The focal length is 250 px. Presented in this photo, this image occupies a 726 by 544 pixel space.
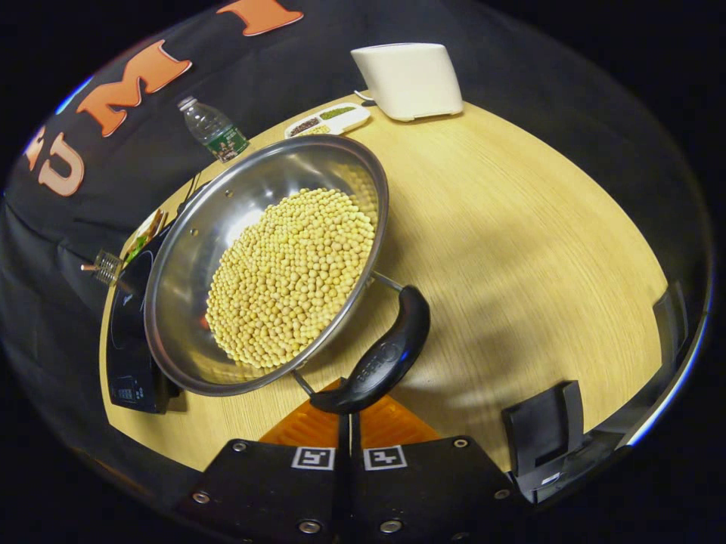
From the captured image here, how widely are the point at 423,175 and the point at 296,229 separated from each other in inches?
5.85

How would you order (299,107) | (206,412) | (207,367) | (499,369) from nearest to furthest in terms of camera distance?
(499,369) < (207,367) < (206,412) < (299,107)

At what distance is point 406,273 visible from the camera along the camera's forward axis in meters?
0.19

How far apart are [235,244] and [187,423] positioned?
25.9 cm

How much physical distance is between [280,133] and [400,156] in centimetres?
35.9

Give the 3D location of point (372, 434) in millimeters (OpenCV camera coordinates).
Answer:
(6, 77, 81)

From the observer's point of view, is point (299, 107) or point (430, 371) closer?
point (430, 371)

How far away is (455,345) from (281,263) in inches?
6.54

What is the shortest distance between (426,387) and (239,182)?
0.29m

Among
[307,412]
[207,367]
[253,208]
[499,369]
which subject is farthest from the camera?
[253,208]

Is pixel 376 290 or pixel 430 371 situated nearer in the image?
pixel 430 371

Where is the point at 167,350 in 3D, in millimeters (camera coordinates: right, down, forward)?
(-166, 76, 147)

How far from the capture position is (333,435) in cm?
8.0

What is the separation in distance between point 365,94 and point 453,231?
509mm

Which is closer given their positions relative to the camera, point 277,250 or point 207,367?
point 207,367

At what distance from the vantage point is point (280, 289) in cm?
20.2

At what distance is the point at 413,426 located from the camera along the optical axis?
0.279 ft

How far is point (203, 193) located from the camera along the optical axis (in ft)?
0.74

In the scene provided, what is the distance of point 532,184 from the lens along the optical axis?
190mm

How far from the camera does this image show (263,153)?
222 mm

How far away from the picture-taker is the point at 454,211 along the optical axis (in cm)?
20.4

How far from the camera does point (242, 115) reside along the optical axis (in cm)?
47.6

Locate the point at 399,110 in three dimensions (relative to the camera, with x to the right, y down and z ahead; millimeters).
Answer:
(58, -264, 275)
